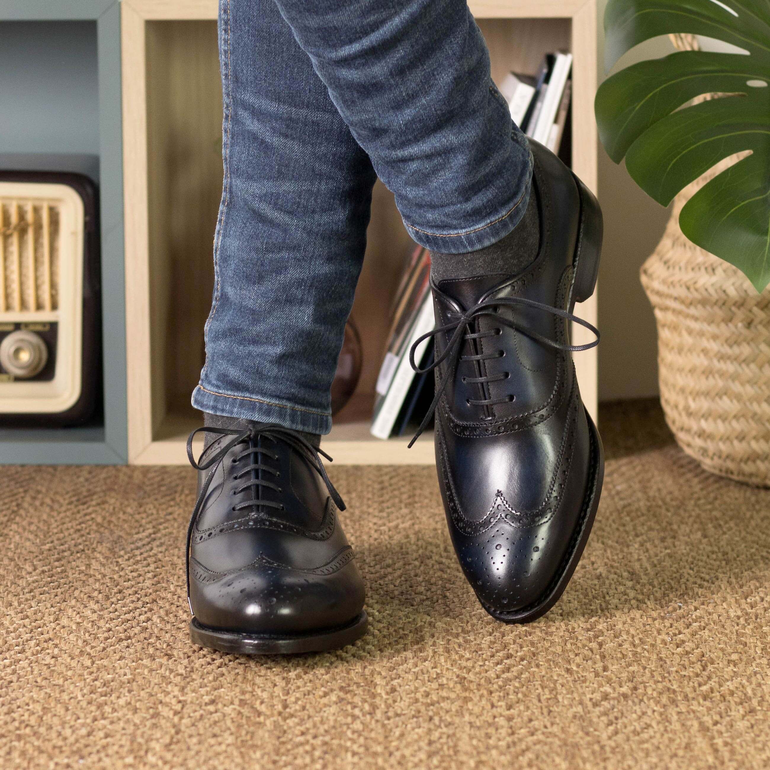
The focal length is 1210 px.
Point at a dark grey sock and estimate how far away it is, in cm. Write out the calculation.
Pixel: (243, 426)
Edges: (203, 423), (320, 438)
Size in pixels = √((320 - 203)² + (438 - 423)²) = 118 px
Physical size ≈ 7.3 cm
Distance = focal length × physical size / size in pixels = 1210 × 7.3 / 118 = 74.9 cm
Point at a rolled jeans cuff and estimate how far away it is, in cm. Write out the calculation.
Pixel: (262, 410)
Edges: (192, 396), (331, 424)
Size in pixels = √((331 - 192)² + (424 - 396)²) = 142 px
Physical size ≈ 8.7 cm
Distance = focal length × physical size / size in pixels = 1210 × 8.7 / 142 = 74.1 cm
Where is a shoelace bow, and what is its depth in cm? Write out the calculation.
Pixel: (470, 335)
Edges: (418, 373), (566, 310)
Size in pixels = √((566 - 418)² + (373 - 310)²) = 161 px
Physical size ≈ 9.4 cm
Distance = focal length × physical size / size in pixels = 1210 × 9.4 / 161 = 70.6 cm
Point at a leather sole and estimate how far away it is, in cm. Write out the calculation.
Pixel: (573, 546)
Edges: (528, 621), (601, 438)
Size in pixels = √((601 - 528)² + (621 - 438)²) = 197 px
Physical size ≈ 11.3 cm
Distance = focal length × physical size / size in pixels = 1210 × 11.3 / 197 = 69.4 cm
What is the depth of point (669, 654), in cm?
66.4
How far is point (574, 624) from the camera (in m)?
0.699
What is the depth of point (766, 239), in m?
0.835
